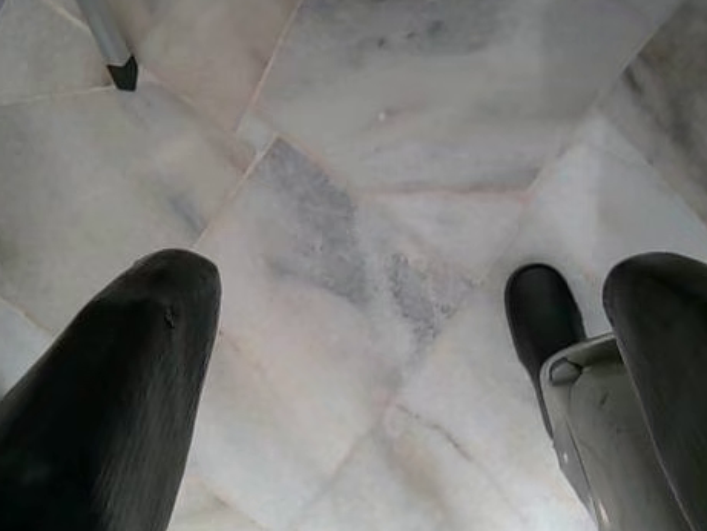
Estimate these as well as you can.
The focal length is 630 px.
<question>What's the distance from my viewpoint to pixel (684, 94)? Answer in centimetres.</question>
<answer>Depth: 58.6 centimetres.</answer>
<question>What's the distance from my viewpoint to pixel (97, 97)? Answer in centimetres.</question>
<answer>Depth: 68.4 centimetres.</answer>
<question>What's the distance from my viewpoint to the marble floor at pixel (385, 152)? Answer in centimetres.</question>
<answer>Depth: 63.7 centimetres.</answer>
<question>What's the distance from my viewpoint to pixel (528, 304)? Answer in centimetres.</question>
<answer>Depth: 60.0 centimetres.</answer>
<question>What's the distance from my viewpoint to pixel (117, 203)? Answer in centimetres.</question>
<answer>Depth: 69.0 centimetres.</answer>
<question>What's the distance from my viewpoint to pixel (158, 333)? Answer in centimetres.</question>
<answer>Depth: 7.5 centimetres.</answer>
